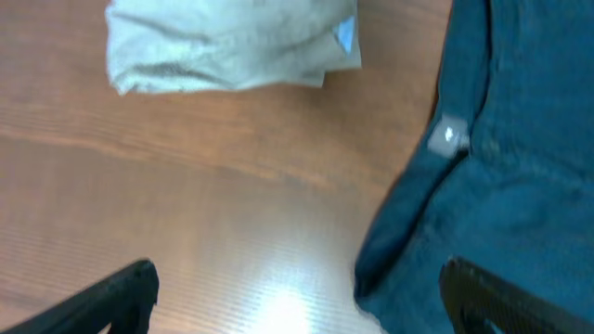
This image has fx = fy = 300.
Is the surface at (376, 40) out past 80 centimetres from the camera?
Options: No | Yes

No

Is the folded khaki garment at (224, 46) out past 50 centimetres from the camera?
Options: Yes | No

No

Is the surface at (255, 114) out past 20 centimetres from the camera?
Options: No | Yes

Yes

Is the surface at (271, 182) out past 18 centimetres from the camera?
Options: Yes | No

Yes

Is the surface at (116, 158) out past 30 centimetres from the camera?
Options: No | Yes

Yes

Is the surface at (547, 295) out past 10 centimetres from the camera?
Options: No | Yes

Yes

